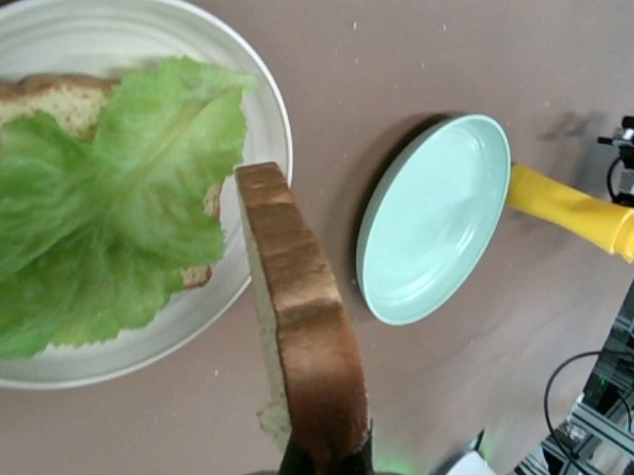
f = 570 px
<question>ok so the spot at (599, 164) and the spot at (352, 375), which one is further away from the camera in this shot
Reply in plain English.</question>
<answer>The spot at (599, 164), I'd say.</answer>
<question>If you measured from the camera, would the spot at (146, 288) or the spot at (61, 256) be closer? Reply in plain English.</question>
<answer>That's the spot at (61, 256).</answer>
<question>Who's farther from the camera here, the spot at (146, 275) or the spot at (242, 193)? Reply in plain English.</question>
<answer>The spot at (146, 275) is the more distant one.</answer>
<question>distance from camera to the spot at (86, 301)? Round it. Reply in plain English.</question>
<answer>28 cm or so.</answer>
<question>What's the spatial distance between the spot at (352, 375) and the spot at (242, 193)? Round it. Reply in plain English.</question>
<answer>Best guess: 8 cm.</answer>
